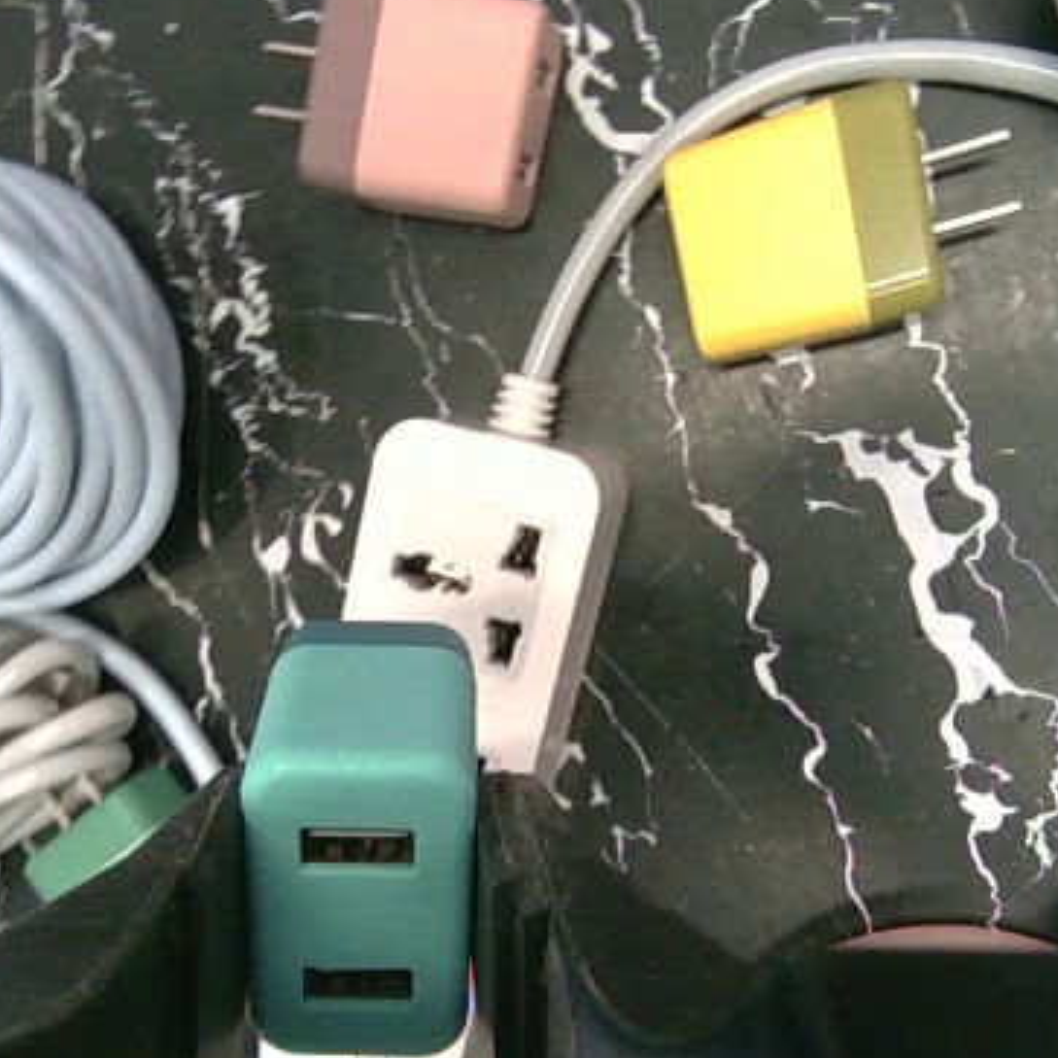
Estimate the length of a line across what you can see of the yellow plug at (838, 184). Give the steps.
Real size ≈ 4.1 cm
Edge pixels: (817, 100), (874, 326)
Apparent size = √((874 − 817)² + (326 − 100)²) = 233 px
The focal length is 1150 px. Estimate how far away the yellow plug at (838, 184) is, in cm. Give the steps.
Depth = focal length × real size / apparent size = 1150 × 4.1 / 233 = 20.2 cm
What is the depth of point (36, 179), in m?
0.255
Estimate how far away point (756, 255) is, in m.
0.211
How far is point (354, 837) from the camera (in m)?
0.132
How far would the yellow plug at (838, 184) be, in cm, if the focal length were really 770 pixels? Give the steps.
Depth = focal length × real size / apparent size = 770 × 4.1 / 233 = 13.5 cm
